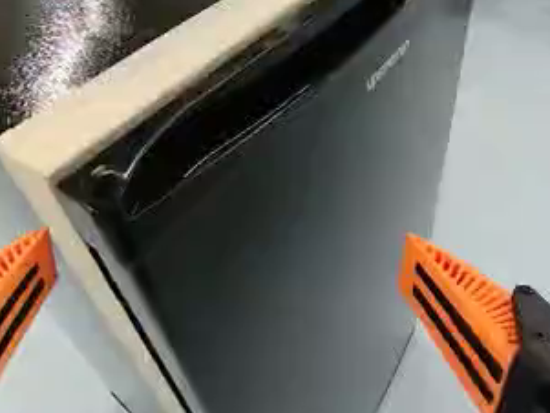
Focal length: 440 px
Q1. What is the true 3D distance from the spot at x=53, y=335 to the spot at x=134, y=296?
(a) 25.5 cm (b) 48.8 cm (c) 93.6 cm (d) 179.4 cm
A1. (c)

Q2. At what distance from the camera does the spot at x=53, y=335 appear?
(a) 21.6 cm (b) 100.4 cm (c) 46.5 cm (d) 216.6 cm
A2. (b)

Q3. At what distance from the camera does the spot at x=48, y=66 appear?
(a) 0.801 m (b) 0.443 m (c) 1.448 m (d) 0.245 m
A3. (d)

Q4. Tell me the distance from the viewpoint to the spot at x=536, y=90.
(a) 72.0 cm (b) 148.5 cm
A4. (b)

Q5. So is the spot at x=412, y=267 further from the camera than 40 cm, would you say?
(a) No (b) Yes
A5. (a)

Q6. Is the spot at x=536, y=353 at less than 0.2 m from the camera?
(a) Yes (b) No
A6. (a)

